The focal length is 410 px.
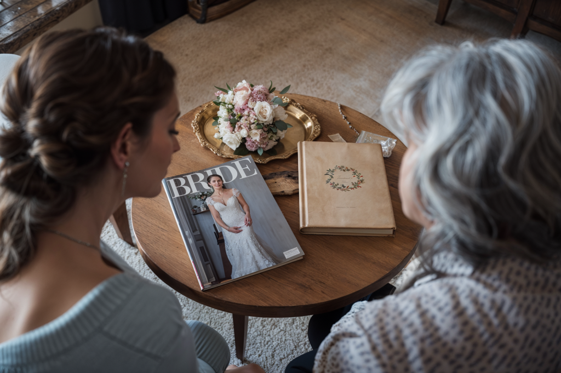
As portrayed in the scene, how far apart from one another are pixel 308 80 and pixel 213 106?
3.94 ft

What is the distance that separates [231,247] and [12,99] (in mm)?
570

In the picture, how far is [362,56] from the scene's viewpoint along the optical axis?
272 cm

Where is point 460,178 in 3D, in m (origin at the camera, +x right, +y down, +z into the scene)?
(0.25, -0.01, 0.58)

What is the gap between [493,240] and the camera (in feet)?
2.00

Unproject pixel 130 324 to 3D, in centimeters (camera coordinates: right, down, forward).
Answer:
(-25, 23, 68)

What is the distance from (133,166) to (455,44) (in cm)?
67

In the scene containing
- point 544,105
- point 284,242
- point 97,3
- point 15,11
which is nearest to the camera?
point 544,105

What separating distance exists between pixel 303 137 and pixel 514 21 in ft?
6.82

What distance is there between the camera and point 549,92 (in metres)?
0.57

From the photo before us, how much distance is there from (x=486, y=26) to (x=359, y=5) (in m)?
0.94

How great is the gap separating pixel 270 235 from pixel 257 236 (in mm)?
38

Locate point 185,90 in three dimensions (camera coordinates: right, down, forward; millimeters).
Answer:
(-561, -569, 2410)

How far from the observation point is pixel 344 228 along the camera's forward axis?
1.11 m

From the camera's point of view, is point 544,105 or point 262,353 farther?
point 262,353

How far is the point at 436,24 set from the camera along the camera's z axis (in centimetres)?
298

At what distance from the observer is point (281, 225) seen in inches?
43.8

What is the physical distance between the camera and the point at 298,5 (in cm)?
308

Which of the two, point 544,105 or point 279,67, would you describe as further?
point 279,67

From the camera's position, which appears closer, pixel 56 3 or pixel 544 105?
pixel 544 105

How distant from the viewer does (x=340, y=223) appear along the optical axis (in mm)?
1104

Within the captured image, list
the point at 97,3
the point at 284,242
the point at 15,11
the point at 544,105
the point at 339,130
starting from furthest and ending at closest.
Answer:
1. the point at 97,3
2. the point at 15,11
3. the point at 339,130
4. the point at 284,242
5. the point at 544,105

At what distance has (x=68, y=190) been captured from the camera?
2.39ft
